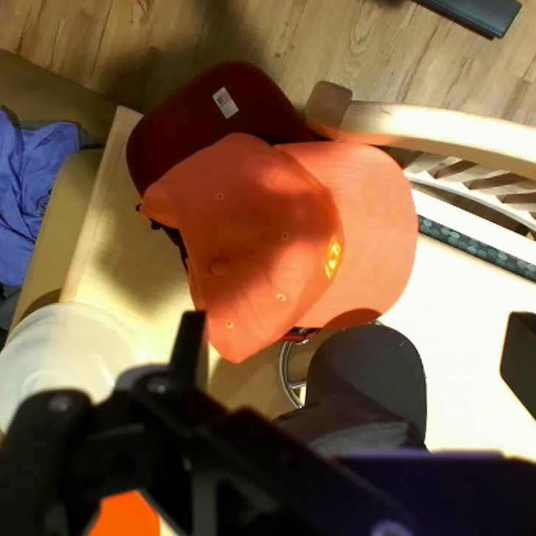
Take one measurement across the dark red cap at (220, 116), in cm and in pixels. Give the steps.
Real size ≈ 16.6 cm
Edge pixels: (127, 144), (287, 97)
Size in pixels = √((287 - 127)² + (144 - 97)²) = 167 px
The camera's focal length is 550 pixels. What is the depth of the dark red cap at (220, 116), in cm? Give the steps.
Depth = focal length × real size / size in pixels = 550 × 16.6 / 167 = 54.7 cm
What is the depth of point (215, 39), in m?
1.30
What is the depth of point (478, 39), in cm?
118.7
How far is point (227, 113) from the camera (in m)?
0.52
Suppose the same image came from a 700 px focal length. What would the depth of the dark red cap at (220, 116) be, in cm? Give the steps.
Depth = focal length × real size / size in pixels = 700 × 16.6 / 167 = 69.6 cm
